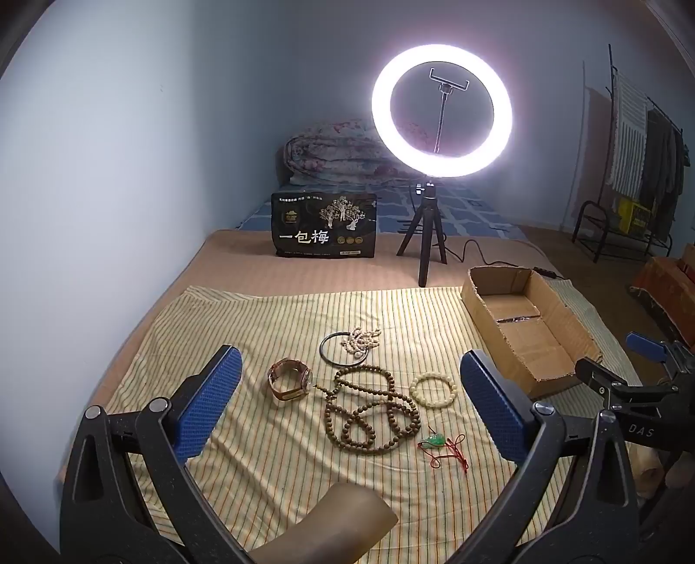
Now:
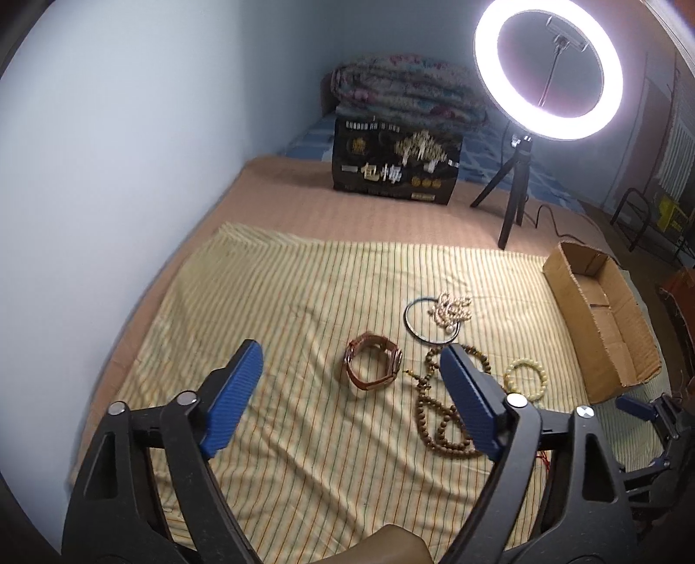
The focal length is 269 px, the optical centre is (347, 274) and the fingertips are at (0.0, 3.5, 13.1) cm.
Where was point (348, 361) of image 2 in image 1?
[271, 380]
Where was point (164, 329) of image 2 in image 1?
[142, 362]
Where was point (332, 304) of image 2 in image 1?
[264, 342]
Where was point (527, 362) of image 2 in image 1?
[434, 375]
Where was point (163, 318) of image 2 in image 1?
[141, 355]
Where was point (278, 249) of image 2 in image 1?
[227, 304]
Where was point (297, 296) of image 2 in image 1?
[239, 337]
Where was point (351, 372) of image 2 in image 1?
[273, 388]
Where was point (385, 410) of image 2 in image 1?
[300, 415]
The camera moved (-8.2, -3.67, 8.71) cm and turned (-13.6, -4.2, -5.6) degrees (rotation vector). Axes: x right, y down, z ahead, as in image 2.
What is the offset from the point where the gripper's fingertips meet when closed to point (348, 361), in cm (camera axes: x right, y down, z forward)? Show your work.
Match in image 1: (271, 380)
Lens distortion: too large to triangulate
Estimated depth ≈ 24.3 cm
Right of the camera ≈ 0.0 cm
Down from the camera ≈ 8.1 cm
Offset = (right, down, depth) - fingertips = (0.0, 8.1, 24.3) - (0.0, 3.5, 13.1) = (0.0, 4.6, 11.2) cm
Between the fingers? no
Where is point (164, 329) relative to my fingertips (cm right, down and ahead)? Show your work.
Match in image 1: (142, 362)
Lens distortion: too large to triangulate
Estimated depth ≈ 26.1 cm
Right of the camera ≈ -21.9 cm
Down from the camera ≈ 6.5 cm
Offset = (right, down, depth) - fingertips = (-21.9, 6.5, 26.1) - (0.0, 3.5, 13.1) = (-21.9, 3.0, 13.0) cm
Between the fingers? no
